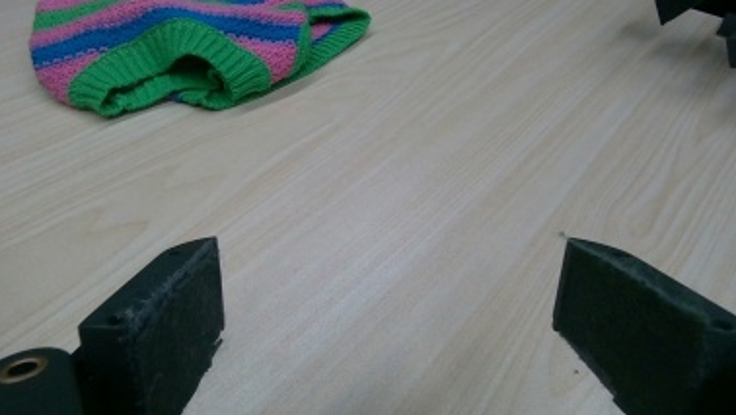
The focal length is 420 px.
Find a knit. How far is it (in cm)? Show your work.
Pixel: (127, 53)
Endpoints: (32, 58), (330, 58)
Apparent span = 330 − 32 = 298 px
Physical span ≈ 16.8 cm
Distance from the camera = focal length × physical span / apparent span = 420 × 16.8 / 298 = 23.7 cm
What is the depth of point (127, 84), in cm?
23.1
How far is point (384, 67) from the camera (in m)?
0.28
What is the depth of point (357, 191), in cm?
20.4
